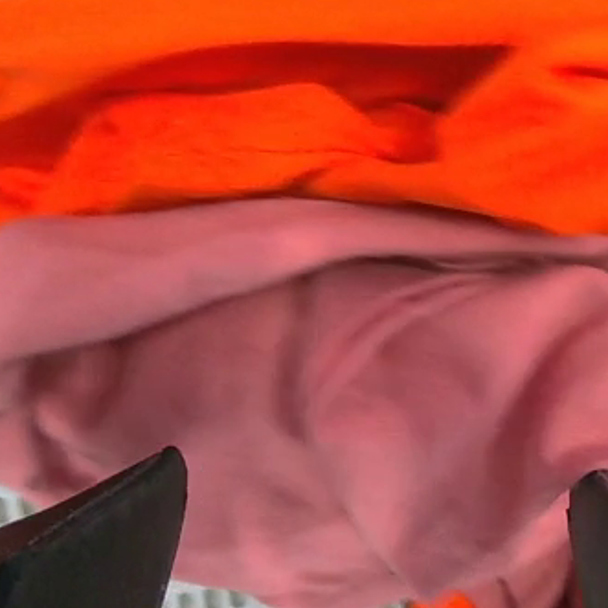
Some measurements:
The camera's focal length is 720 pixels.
the crumpled salmon-red t-shirt near (425, 405) observed depth	14.6 centimeters.
the bright orange t-shirt near (371, 109) depth (from camera)	15.7 centimeters.
required lateral move for the crumpled salmon-red t-shirt near (425, 405)	Right.
